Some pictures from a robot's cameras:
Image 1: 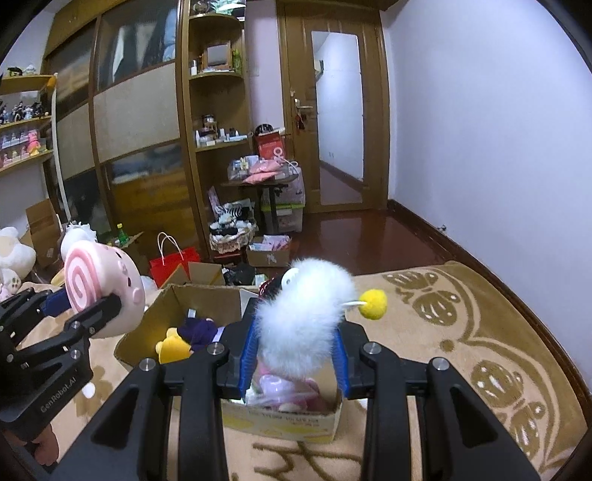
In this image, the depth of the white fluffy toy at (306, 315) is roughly 0.09 meters.
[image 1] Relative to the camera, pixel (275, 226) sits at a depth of 1.40 meters.
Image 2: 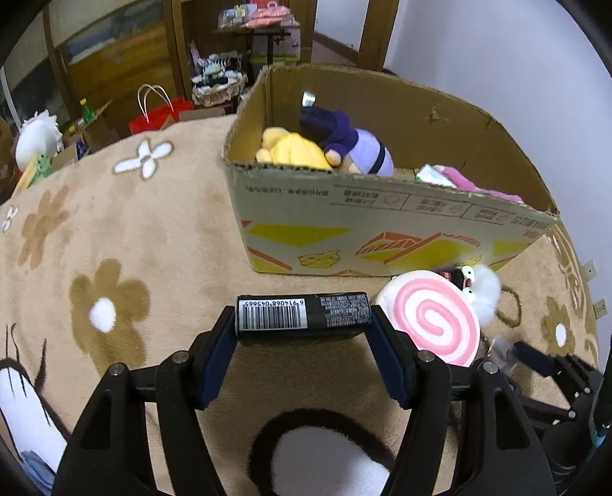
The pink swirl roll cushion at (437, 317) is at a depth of 0.12 meters.
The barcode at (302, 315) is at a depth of 0.10 meters.
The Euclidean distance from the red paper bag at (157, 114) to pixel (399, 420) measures 0.91 meters.
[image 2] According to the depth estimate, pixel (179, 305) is 0.17 meters from the camera.
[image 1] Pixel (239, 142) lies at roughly 1.25 meters from the camera.
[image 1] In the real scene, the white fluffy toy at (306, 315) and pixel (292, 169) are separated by 1.32 meters, point to point.
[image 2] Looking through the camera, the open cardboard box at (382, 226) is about 0.12 meters away.
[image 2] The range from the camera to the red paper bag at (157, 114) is 0.57 meters.
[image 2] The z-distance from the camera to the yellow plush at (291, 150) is 0.15 meters.
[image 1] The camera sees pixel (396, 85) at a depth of 1.53 meters.
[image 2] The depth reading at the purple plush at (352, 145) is 0.17 meters.
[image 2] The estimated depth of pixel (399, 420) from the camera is 0.13 meters.
